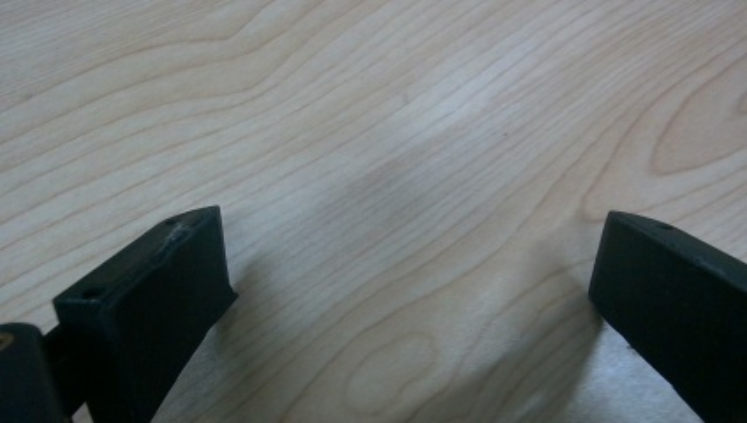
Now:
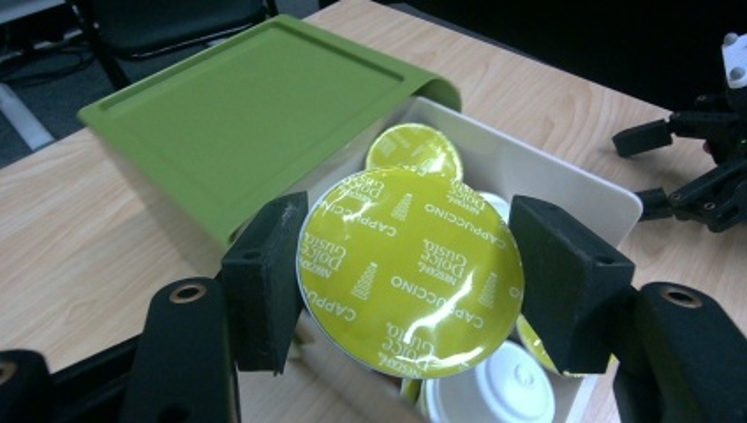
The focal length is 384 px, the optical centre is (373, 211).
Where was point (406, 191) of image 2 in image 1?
out of view
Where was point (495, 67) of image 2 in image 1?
out of view
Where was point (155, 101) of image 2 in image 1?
out of view
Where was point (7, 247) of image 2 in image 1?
out of view
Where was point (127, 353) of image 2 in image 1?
on the gripper
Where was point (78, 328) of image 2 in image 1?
out of view
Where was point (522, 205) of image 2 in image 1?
on the gripper
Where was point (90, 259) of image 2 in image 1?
out of view
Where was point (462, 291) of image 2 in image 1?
out of view
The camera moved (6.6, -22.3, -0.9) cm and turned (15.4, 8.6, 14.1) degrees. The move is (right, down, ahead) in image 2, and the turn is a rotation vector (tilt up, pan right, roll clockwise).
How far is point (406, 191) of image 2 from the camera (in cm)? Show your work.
In image 1: out of view, so can't triangulate
Depth by eye ~ 9.0 cm
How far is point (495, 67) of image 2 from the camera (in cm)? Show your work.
In image 1: out of view, so can't triangulate
Depth by eye ~ 43.8 cm
